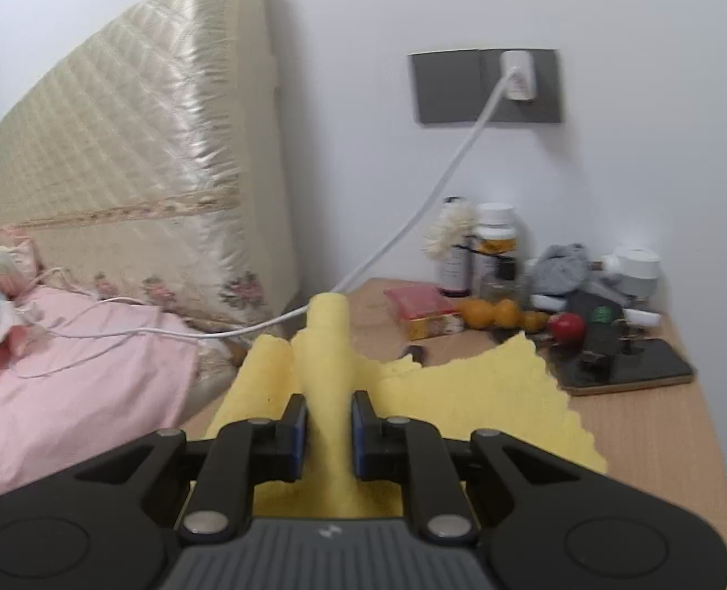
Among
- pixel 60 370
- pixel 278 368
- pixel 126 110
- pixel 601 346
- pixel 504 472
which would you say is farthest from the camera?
pixel 126 110

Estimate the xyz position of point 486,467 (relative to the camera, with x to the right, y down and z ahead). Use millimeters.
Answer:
(26, 35, 76)

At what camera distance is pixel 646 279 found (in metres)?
0.35

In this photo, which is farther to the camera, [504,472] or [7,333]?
[7,333]

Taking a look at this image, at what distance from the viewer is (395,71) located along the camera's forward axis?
17.21 inches

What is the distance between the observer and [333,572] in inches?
1.76

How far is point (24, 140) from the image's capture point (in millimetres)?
649

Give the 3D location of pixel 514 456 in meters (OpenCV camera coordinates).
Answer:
(0.033, 0.034, 0.080)

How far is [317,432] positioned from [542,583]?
0.09 meters

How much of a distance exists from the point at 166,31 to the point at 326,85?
0.740 ft

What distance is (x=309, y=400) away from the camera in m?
0.13

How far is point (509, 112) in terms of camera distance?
0.40 meters

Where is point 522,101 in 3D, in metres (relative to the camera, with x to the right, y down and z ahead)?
(0.175, -0.208, 0.388)

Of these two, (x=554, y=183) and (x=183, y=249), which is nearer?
(x=554, y=183)

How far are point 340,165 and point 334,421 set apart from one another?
1.466 ft

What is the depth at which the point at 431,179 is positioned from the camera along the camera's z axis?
474 mm

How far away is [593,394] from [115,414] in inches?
17.03

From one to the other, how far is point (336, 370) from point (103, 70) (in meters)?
0.62

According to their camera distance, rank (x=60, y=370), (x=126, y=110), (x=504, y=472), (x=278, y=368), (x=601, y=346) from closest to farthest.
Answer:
1. (x=504, y=472)
2. (x=278, y=368)
3. (x=601, y=346)
4. (x=60, y=370)
5. (x=126, y=110)

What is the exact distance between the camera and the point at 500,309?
369 millimetres

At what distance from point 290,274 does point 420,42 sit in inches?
13.86

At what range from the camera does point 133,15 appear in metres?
0.42

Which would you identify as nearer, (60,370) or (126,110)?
(60,370)
